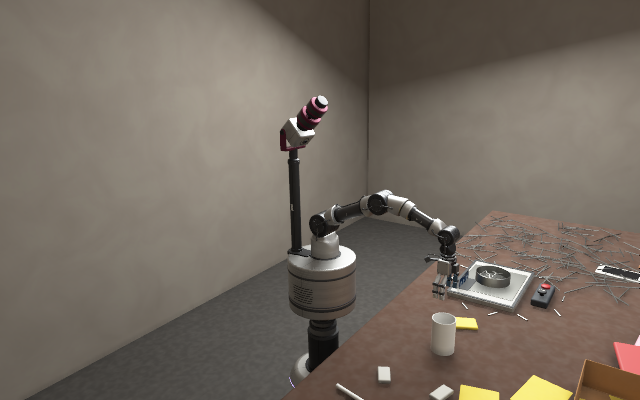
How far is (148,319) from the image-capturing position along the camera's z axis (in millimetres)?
3566

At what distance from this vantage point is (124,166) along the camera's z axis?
3.21m

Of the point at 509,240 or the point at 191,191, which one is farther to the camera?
the point at 191,191

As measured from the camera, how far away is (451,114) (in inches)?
202.68

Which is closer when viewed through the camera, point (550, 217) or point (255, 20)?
point (255, 20)

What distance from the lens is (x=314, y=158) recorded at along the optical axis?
5.02 m

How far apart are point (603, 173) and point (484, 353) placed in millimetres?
3249

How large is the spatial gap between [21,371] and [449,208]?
427.6cm

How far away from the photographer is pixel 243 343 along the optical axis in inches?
134.89

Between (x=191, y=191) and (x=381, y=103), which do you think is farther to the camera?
(x=381, y=103)

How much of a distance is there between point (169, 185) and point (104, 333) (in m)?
1.13

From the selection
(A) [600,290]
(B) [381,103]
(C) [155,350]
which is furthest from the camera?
(B) [381,103]

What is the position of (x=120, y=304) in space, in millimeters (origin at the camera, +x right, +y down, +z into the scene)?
(-1411, 739, 3348)

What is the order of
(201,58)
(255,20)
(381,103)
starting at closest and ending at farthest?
1. (201,58)
2. (255,20)
3. (381,103)

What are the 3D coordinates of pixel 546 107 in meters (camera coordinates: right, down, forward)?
(2.198, -0.898, 4.593)

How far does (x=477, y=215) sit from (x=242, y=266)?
8.726ft

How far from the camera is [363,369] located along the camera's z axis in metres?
1.94

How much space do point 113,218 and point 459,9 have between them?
3.86m

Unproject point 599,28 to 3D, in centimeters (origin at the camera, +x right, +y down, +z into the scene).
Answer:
(247.7, -152.0, 419.4)

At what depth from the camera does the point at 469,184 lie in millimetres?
5222

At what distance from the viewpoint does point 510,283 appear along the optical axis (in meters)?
2.57

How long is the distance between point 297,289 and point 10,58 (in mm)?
1992

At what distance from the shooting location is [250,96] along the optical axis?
4.10m
